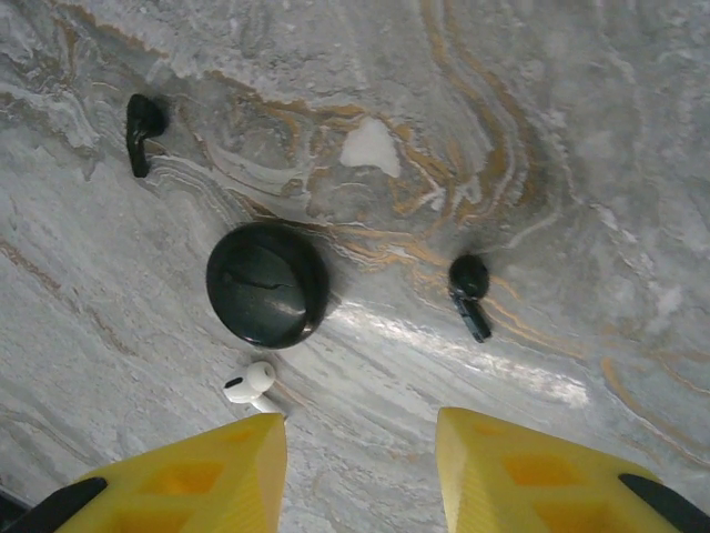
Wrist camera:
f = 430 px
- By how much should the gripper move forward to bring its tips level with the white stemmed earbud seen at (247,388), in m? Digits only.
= 0.076
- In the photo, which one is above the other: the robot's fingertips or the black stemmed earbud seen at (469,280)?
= the black stemmed earbud seen at (469,280)
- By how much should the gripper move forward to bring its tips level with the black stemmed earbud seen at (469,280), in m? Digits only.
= 0.055
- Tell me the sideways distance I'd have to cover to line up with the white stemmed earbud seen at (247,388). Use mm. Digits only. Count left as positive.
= 47
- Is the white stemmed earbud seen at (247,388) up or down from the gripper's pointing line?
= down
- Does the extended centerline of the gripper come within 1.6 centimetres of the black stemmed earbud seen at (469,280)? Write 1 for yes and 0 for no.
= 0
